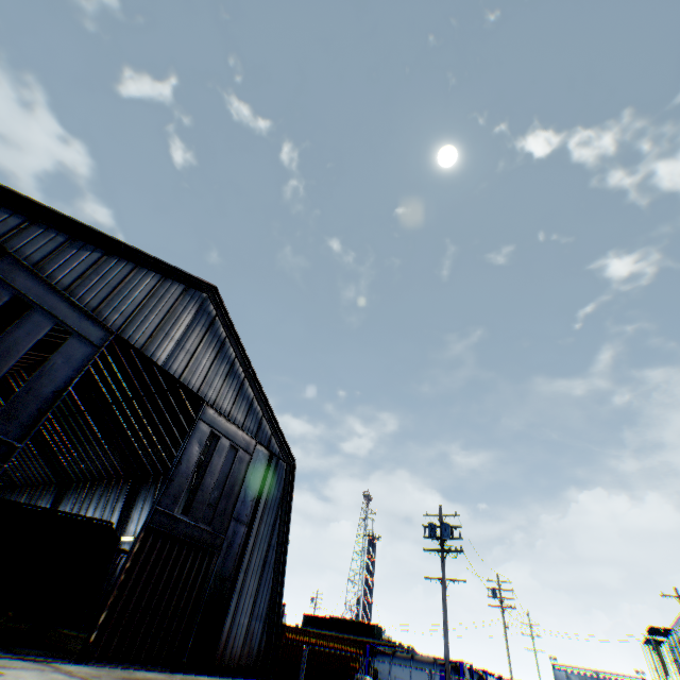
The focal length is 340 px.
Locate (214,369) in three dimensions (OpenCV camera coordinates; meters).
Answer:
(-7.35, 1.71, 19.86)

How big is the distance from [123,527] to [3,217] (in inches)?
1072

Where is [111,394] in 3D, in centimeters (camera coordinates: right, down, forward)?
(-1940, 464, 2881)

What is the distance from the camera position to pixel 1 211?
41.8ft

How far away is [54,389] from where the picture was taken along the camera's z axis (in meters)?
12.8

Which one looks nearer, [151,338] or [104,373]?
[151,338]

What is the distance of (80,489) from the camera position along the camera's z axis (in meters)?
35.4

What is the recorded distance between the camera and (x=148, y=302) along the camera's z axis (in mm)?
17156

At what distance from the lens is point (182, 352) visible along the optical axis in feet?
59.8

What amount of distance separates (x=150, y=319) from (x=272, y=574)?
638 inches

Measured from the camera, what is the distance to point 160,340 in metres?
17.3

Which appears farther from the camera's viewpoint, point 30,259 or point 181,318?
point 181,318

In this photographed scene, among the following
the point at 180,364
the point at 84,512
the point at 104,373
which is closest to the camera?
the point at 180,364

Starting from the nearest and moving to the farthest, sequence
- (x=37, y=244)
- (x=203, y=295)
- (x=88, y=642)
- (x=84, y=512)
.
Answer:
(x=88, y=642) < (x=37, y=244) < (x=203, y=295) < (x=84, y=512)

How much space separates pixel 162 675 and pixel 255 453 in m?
10.2

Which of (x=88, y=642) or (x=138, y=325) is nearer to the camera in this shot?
(x=88, y=642)

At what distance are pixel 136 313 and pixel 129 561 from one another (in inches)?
418

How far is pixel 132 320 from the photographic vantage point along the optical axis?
1620 centimetres

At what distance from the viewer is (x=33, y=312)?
502 inches

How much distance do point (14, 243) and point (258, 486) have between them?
16.6 m

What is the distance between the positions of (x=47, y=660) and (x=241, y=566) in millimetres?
8832

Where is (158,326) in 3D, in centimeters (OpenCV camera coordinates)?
(-925, -68, 1736)

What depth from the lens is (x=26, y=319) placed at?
41.0 feet
